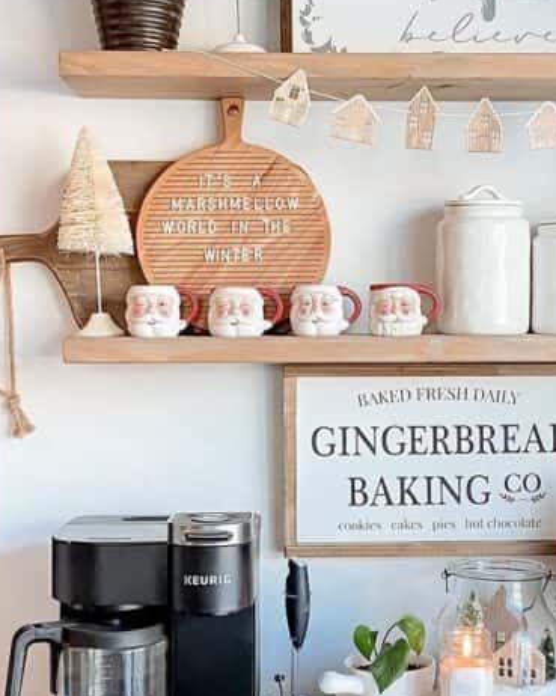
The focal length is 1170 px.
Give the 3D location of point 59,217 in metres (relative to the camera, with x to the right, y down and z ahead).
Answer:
(-0.37, -0.22, 2.01)

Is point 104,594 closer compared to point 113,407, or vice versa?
point 104,594

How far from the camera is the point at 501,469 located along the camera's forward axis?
2.03 m

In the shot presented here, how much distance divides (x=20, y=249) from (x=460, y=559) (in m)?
0.92

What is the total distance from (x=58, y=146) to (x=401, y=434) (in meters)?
0.77

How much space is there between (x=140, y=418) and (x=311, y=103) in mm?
620

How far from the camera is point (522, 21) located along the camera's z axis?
1998mm

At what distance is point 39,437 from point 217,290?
423mm

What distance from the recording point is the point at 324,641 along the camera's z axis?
2.04 m

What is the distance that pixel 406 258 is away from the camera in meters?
2.06

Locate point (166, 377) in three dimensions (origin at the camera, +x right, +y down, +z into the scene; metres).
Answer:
(-0.19, 0.05, 2.06)

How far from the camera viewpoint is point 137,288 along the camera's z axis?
1.91m

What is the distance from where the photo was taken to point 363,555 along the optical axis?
2022mm

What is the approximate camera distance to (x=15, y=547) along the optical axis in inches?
81.3

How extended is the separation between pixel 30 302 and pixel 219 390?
1.18 ft

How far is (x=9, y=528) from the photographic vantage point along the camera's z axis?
2072mm

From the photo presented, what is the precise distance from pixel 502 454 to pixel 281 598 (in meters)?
0.46

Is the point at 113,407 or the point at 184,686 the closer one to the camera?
the point at 184,686

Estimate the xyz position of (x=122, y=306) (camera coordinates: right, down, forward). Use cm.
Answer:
(-26, -7, 204)

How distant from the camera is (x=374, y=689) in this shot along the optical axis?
1830 millimetres
